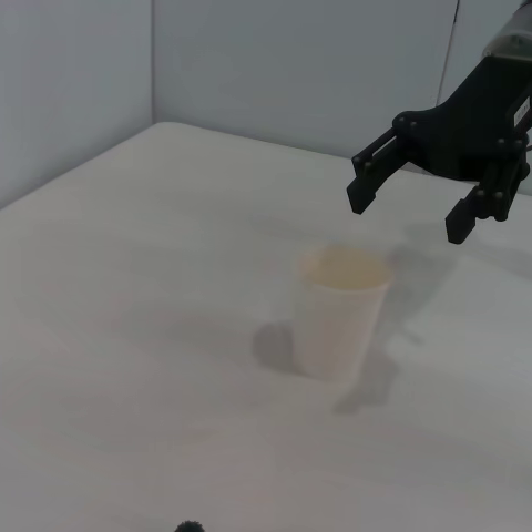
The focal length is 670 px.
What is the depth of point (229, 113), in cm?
93.2
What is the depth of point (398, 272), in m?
0.662
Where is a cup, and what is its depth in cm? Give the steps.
Location: (340, 316)
Endpoints: (310, 377), (357, 247)
Size in the image = sqrt((357 - 310)**2 + (377 - 247)**2) = 138 px
True size ~ 10.1 cm
Depth = focal length * true size / size in the image = 670 * 10.1 / 138 = 49.0 cm
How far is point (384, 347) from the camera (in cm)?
54.4
